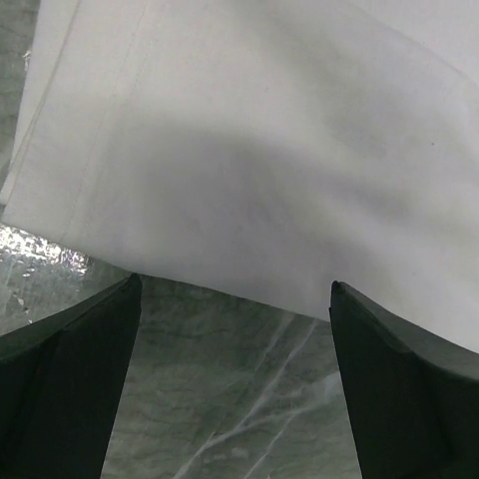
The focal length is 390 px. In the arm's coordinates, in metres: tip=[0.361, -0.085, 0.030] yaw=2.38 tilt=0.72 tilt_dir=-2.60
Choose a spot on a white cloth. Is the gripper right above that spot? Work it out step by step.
White cloth: pixel (263, 152)
Spot straight below the gripper: (227, 276)
Offset right in the image ≈ 0.015 m
Offset up in the image ≈ 0.051 m
Image right, in the arm's axes = (cos(yaw), sin(yaw)) = (cos(2.38), sin(2.38)) = (-0.724, 0.690)
Image up, in the arm's axes = (-sin(yaw), cos(yaw)) = (-0.690, -0.724)
Move = offset right · image right + offset up · image up = 0.015 · (-0.724, 0.690) + 0.051 · (-0.690, -0.724) = (-0.046, -0.027) m
New position = tip + move = (0.361, -0.085) + (-0.046, -0.027) = (0.315, -0.112) m
Distance to move = √((-0.046)² + (-0.027)²) = 0.053 m
Lined up (within 0.02 m)? 0.053 ≥ 0.02, so no
